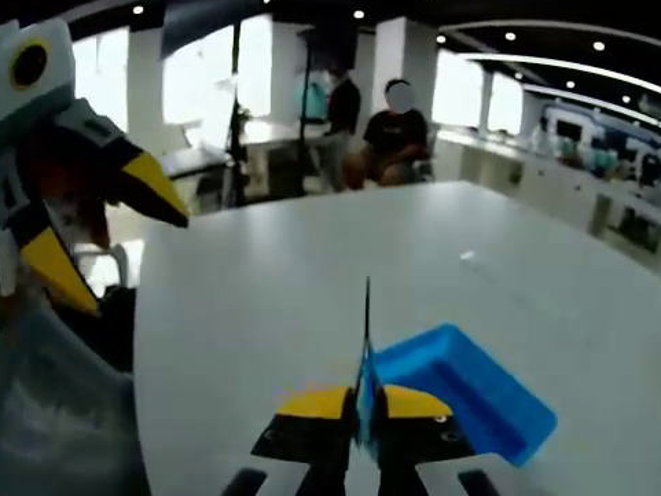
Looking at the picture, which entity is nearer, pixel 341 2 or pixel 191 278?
pixel 191 278

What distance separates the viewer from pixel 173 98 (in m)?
2.973

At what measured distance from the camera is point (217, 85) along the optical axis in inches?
31.98

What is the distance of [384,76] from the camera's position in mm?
3305

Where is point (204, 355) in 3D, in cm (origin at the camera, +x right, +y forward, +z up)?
(-16.0, 32.4, -13.2)

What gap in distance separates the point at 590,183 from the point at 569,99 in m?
3.656

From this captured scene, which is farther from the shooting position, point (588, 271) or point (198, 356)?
point (588, 271)

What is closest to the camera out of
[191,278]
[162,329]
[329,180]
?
[162,329]

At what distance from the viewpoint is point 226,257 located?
527 mm

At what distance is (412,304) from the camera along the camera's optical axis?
0.420m

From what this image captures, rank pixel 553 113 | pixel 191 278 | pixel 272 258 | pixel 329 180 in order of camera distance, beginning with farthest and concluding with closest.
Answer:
pixel 553 113
pixel 329 180
pixel 272 258
pixel 191 278

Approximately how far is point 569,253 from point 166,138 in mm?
4069

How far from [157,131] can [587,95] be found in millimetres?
6849

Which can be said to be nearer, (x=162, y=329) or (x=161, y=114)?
(x=162, y=329)

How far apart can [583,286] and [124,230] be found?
303.1 centimetres

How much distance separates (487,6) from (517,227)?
3.321 meters

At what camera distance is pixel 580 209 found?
168.5 cm

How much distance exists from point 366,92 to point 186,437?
4.317 meters

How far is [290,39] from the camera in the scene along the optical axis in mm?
3292

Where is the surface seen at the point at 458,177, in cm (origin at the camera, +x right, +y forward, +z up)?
(135.2, 284.4, 75.2)

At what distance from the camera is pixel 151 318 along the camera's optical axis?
370 millimetres

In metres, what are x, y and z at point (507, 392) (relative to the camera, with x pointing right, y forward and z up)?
(0.175, 0.230, -0.149)

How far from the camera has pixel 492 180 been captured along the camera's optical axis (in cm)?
302.0
